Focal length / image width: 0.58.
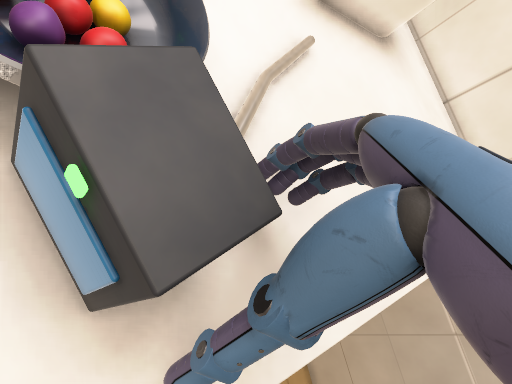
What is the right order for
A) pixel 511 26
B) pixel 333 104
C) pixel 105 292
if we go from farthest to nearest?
pixel 511 26 > pixel 333 104 > pixel 105 292

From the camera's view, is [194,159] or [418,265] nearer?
[418,265]

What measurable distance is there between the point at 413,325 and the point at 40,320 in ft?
3.34

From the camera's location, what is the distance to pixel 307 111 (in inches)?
14.23

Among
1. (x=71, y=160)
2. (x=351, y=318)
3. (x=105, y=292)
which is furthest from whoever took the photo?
(x=351, y=318)

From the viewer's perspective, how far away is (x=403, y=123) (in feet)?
0.35

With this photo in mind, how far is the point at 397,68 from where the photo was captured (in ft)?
2.16

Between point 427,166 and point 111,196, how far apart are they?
0.09m

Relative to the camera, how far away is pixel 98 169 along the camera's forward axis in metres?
0.10

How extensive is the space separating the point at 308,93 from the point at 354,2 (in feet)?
0.90

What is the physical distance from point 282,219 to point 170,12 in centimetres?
18.9

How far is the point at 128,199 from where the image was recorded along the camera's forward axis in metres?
0.10

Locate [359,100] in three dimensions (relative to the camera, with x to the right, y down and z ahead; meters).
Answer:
(0.161, -0.142, 0.470)

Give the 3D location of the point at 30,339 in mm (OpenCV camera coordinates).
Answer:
(-104, 68, 139)

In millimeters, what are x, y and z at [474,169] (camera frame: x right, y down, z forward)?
(54, -6, 75)

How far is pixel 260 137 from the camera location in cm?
29.1

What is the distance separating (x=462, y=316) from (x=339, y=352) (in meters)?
1.21

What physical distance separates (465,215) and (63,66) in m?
0.12

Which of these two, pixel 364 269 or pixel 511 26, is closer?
pixel 364 269

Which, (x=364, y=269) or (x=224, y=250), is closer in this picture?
(x=364, y=269)

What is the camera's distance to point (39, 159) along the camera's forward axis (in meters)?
0.11

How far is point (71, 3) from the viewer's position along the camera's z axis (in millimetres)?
177

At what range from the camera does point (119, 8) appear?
19.7 cm
